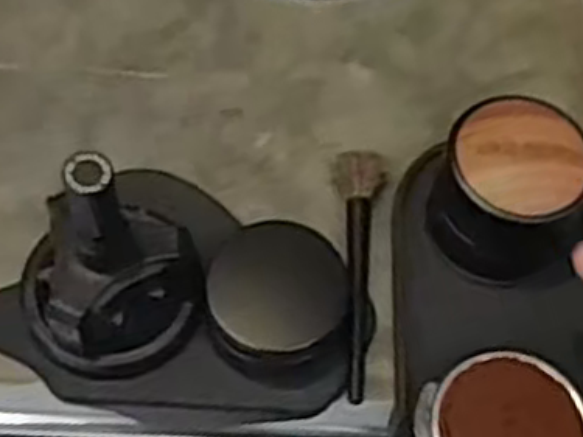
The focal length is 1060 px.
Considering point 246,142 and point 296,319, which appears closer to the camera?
point 296,319

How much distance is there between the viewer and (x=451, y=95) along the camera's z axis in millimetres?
556

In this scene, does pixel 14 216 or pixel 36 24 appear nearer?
pixel 14 216

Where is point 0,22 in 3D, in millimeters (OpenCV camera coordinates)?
(-153, -103, 557)

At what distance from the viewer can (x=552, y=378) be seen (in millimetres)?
453

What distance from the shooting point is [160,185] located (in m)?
0.516

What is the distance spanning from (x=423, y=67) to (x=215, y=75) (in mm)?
112

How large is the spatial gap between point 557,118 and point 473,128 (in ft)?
0.126

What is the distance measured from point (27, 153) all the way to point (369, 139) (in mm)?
172

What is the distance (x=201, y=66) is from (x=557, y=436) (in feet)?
0.870

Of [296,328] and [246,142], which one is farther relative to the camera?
[246,142]

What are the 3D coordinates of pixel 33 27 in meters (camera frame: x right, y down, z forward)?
(-0.137, -0.101, 0.559)

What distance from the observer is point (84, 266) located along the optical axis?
0.438 m

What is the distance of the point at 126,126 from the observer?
1.745 feet

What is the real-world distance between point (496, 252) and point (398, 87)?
0.371 feet

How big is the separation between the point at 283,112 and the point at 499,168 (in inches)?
5.41

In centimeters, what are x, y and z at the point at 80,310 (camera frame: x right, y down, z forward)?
(-8.6, 3.7, 43.6)

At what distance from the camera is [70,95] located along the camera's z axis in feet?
1.782

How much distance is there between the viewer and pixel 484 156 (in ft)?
1.509

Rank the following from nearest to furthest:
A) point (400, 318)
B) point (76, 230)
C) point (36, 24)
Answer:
point (76, 230) → point (400, 318) → point (36, 24)

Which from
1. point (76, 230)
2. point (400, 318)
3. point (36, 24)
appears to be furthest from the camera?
point (36, 24)

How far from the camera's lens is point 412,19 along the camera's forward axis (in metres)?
0.582

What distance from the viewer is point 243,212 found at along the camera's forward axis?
1.693 ft
